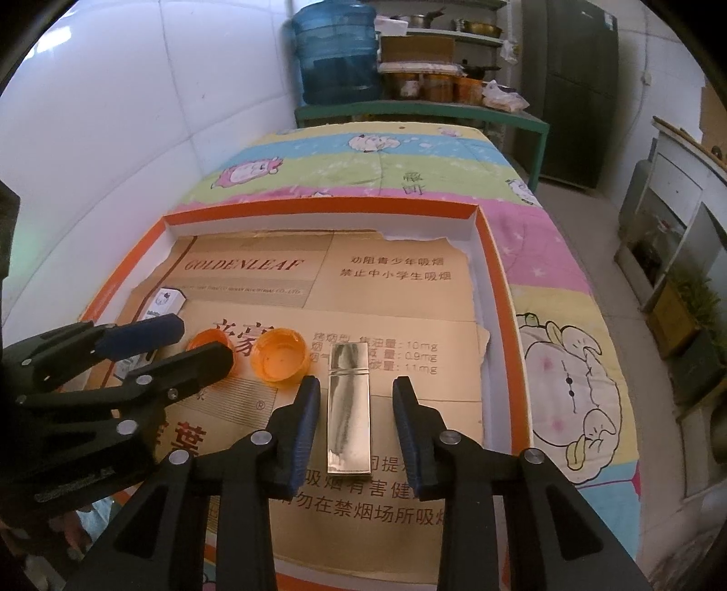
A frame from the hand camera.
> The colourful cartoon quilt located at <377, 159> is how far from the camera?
0.337 metres
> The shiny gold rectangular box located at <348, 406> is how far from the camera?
0.111 metres
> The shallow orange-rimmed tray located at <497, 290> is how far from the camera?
0.139 metres
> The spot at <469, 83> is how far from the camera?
0.617 metres
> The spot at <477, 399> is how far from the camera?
0.124 metres
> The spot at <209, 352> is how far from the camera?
0.113 metres
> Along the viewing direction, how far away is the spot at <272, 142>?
0.478 metres
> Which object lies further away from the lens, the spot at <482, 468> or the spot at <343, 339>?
The spot at <343, 339>
